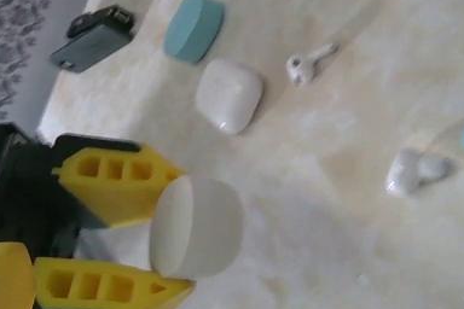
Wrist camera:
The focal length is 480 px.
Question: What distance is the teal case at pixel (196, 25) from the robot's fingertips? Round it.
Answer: The fingertips are 12 in from the teal case at pixel (196, 25).

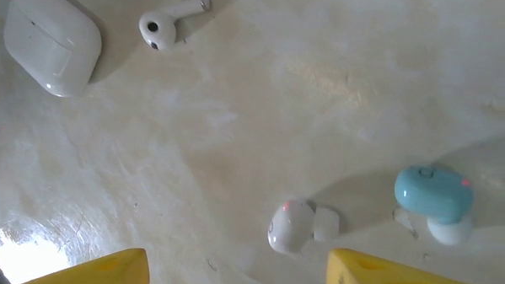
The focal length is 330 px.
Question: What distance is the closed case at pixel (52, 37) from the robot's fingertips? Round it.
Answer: The fingertips are 5 in from the closed case at pixel (52, 37).

